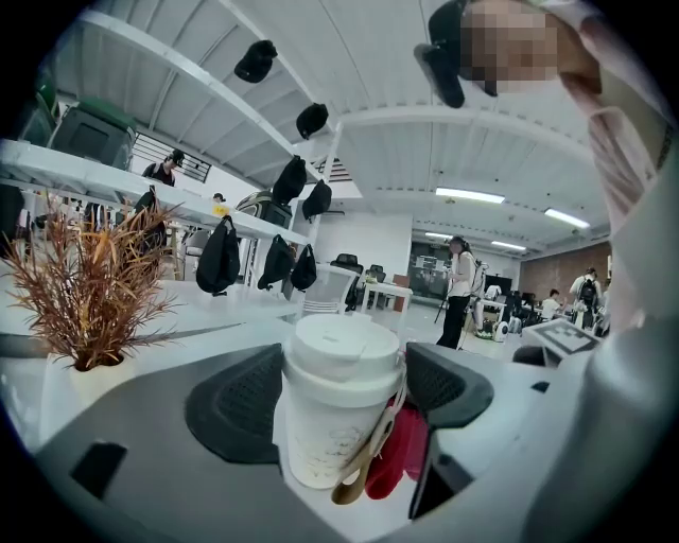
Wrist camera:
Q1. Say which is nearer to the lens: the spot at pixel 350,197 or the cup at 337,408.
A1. The cup at 337,408.

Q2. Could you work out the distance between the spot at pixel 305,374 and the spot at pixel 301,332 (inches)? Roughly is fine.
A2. Approx. 1 inch.

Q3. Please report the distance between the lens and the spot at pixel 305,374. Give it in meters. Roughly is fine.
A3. Approx. 0.07 meters.

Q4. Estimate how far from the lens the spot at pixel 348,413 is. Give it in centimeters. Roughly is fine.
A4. Approx. 7 centimeters.

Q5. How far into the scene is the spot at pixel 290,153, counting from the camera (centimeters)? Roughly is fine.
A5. Approx. 67 centimeters.

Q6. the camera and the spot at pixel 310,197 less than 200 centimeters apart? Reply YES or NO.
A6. YES.

